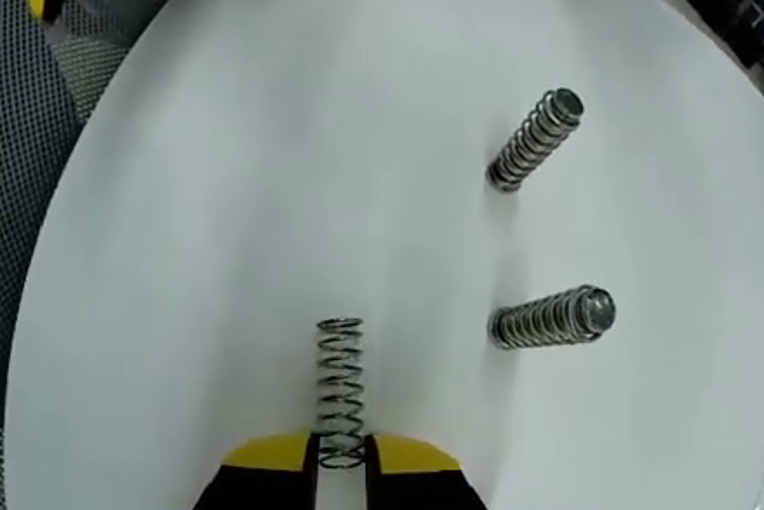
Input: When the wrist drifts right in the image from above the coil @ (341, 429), is it going toward or away from the spring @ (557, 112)?
A: toward
B: away from
Output: A: toward
Input: Taking image rows numbered from the top, is the row of the coil minus the row of the spring positive or negative?
A: positive
B: negative
Output: A: positive
Input: A bar sliding in from the left side of the image would reach which one last, the coil or the spring?
A: the spring
B: the coil
Output: A: the spring
